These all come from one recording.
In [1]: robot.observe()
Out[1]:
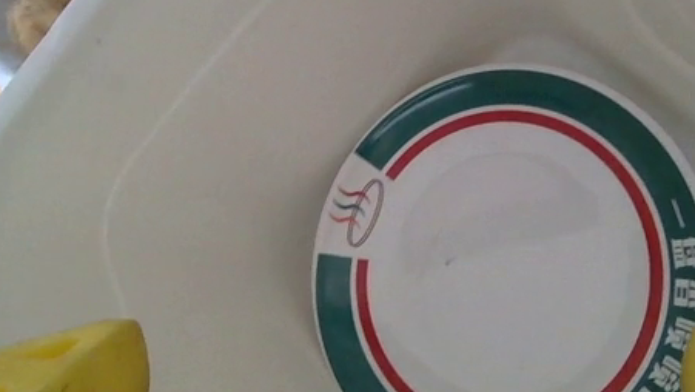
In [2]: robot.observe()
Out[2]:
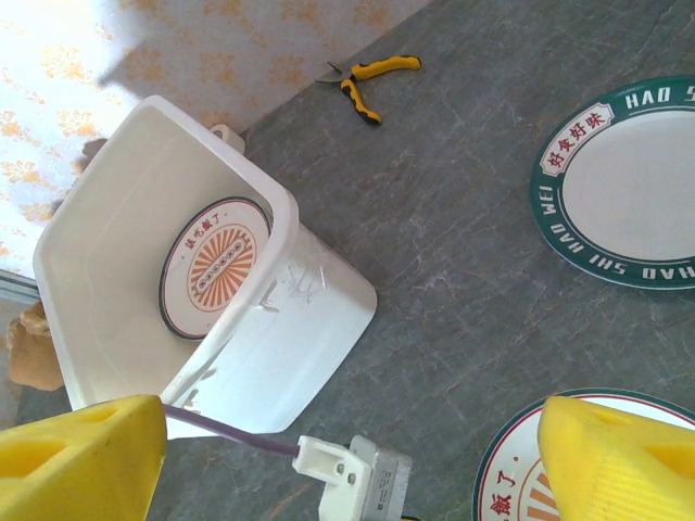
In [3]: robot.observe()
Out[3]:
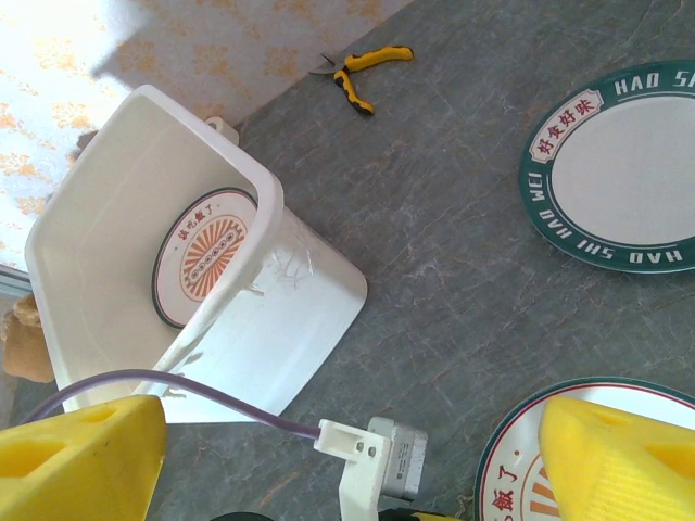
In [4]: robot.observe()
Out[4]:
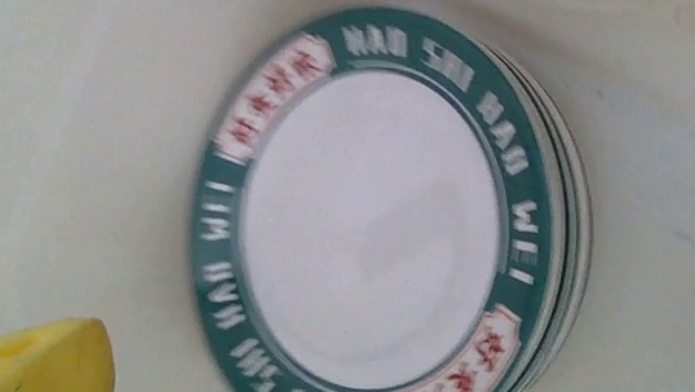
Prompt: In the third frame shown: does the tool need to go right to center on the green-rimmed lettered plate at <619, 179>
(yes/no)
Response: yes

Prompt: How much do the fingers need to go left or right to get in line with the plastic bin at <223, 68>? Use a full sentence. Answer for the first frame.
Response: Centering the tool tip on the plastic bin at <223, 68> calls for a sideways translation of 73 mm left.

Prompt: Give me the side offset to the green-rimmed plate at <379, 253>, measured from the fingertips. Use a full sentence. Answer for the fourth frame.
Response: With respect to the gripper tips, the lateral displacement of the green-rimmed plate at <379, 253> is 15 mm left.

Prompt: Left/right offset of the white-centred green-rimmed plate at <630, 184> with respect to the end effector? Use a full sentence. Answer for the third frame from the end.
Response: The arm's lateral step to align the jaws with the white-centred green-rimmed plate at <630, 184> is 224 mm right.

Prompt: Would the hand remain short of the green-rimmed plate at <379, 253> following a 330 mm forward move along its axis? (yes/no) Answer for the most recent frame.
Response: no

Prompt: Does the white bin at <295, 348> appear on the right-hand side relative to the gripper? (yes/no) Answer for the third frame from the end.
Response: no

